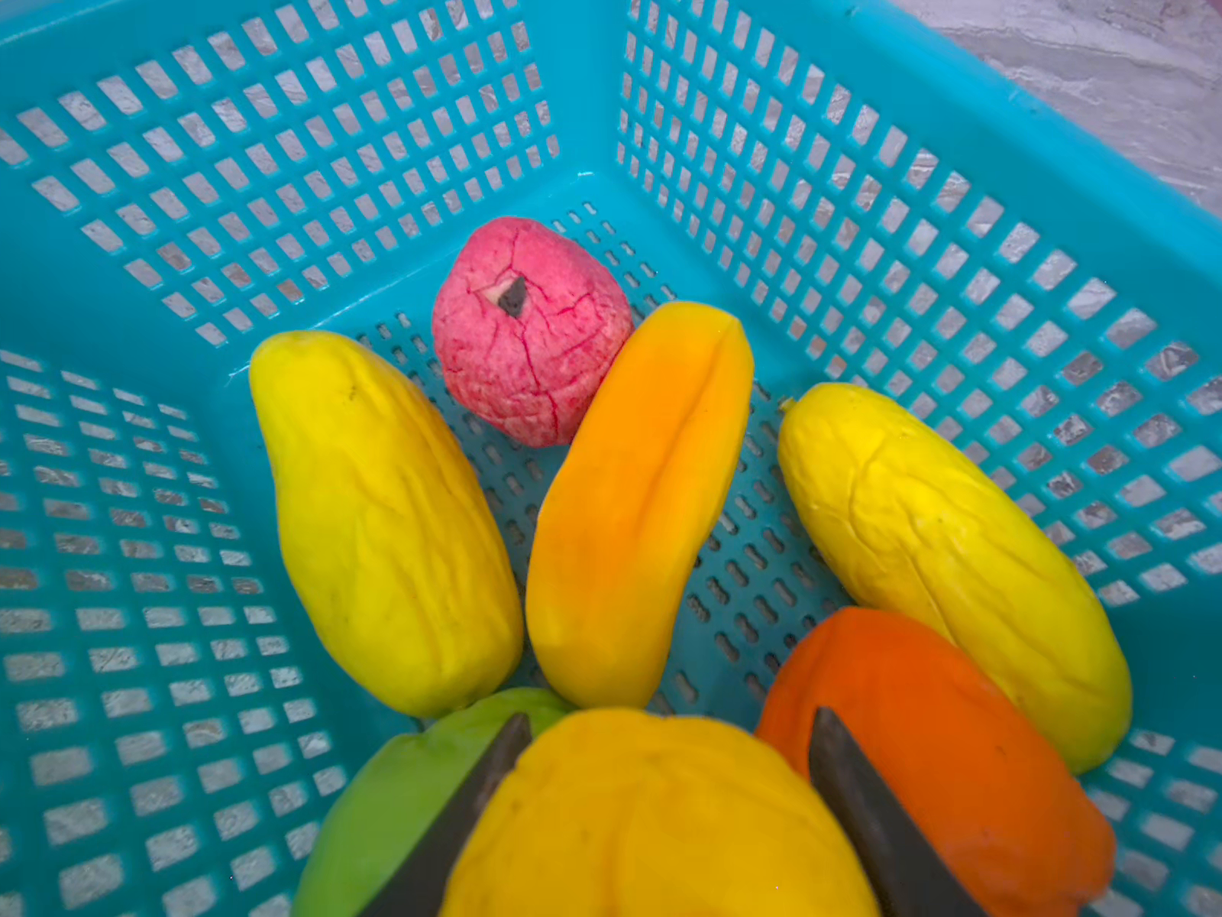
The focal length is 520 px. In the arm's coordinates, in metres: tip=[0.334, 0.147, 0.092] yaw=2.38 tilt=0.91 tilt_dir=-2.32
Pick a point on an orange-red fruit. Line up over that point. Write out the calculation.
Orange-red fruit: pixel (984, 785)
Spot straight below the gripper: (658, 740)
Error right in the picture ≈ 0.063 m
Error up in the picture ≈ -0.009 m
Picture right, in the arm's axes = (cos(yaw), sin(yaw)) = (cos(2.38), sin(2.38)) = (-0.724, 0.690)
Picture up, in the arm's axes = (-sin(yaw), cos(yaw)) = (-0.690, -0.724)
Move = error right × picture right + error up × picture up = 0.063 × (-0.724, 0.690) + (-0.009) × (-0.690, -0.724) = (-0.039, 0.050) m
New position = tip + move = (0.334, 0.147) + (-0.039, 0.050) = (0.295, 0.197) m
Distance to move = √((-0.039)² + 0.050²) = 0.063 m
Lined up already (within 0.02 m)? 0.063 ≥ 0.02, so no
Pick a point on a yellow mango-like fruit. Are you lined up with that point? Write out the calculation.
Yellow mango-like fruit: pixel (393, 549)
Spot straight below the gripper: (658, 740)
Error right in the picture ≈ -0.070 m
Error up in the picture ≈ 0.041 m
Picture right, in the arm's axes = (cos(yaw), sin(yaw)) = (cos(2.38), sin(2.38)) = (-0.724, 0.690)
Picture up, in the arm's axes = (-sin(yaw), cos(yaw)) = (-0.690, -0.724)
Move = error right × picture right + error up × picture up = -0.070 × (-0.724, 0.690) + 0.041 × (-0.690, -0.724) = (0.022, -0.078) m
New position = tip + move = (0.334, 0.147) + (0.022, -0.078) = (0.356, 0.069) m
Distance to move = √(0.022² + (-0.078)²) = 0.081 m
Lined up (within 0.02 m)? 0.081 ≥ 0.02, so no
